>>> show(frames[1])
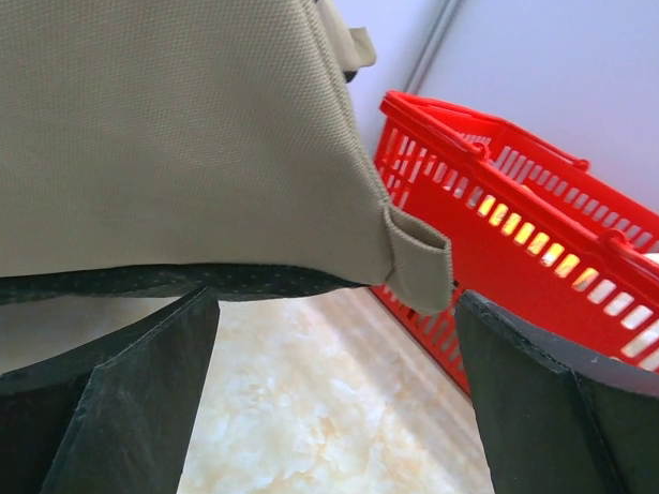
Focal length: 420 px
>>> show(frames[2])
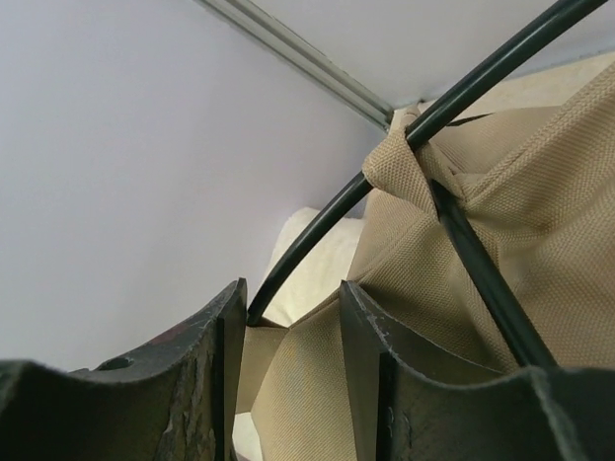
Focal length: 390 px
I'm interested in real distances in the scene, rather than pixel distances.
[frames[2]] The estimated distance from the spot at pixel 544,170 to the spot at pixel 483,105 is eighteen inches.
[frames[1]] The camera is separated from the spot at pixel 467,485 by fifteen inches.
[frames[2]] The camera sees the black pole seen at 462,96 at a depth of four inches.
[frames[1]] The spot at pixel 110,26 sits four inches from the camera.
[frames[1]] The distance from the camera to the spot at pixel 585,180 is twenty-four inches.
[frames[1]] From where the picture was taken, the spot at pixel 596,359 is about three inches away.
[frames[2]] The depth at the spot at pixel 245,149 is twenty-two inches.
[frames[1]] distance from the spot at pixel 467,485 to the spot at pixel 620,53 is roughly twenty-four inches
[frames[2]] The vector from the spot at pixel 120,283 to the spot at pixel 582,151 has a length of nineteen inches.
